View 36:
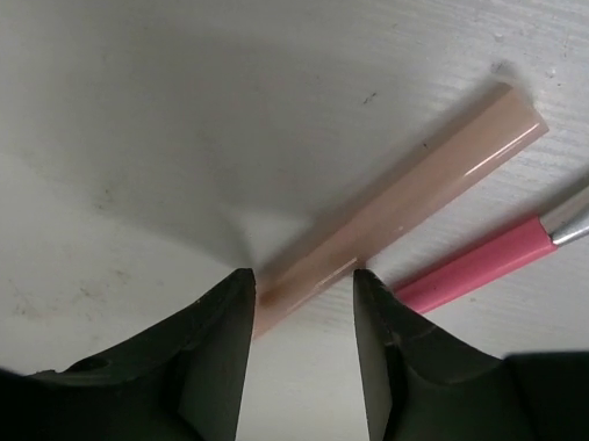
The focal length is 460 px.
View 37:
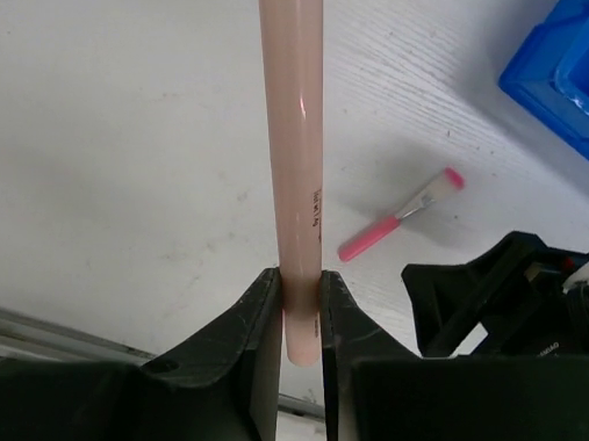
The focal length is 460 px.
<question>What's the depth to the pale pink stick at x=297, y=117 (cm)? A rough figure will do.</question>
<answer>10 centimeters</answer>
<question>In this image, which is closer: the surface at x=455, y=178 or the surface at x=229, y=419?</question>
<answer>the surface at x=229, y=419</answer>
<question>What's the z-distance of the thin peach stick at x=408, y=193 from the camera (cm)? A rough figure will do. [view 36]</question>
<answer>12 centimeters</answer>
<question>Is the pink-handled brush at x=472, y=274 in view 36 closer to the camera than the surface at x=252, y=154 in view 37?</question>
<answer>yes</answer>
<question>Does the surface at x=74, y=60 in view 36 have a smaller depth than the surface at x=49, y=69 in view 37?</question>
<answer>yes</answer>
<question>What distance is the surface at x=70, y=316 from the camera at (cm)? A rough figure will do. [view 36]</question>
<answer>18 centimeters</answer>
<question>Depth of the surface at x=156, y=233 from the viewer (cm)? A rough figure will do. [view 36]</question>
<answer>15 centimeters</answer>
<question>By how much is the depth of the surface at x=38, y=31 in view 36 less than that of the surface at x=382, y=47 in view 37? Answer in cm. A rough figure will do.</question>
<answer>24 centimeters</answer>
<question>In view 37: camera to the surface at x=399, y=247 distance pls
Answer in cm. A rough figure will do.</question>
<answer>39 centimeters</answer>
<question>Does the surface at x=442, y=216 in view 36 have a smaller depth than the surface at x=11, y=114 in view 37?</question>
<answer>yes</answer>
